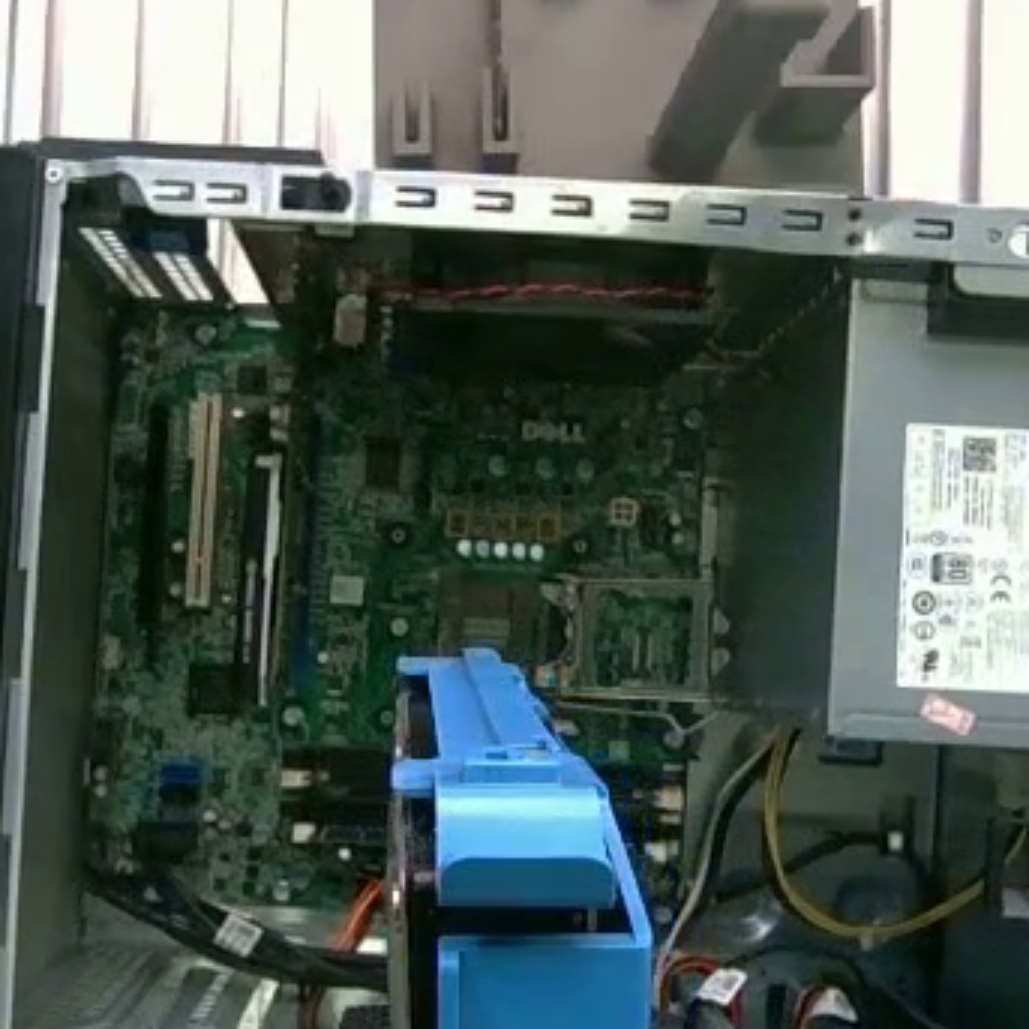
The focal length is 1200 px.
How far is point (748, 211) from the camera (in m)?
0.335
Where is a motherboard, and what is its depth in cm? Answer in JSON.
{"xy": [331, 508], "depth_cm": 49.1}
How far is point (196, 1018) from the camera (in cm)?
39.9
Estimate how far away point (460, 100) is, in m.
0.502
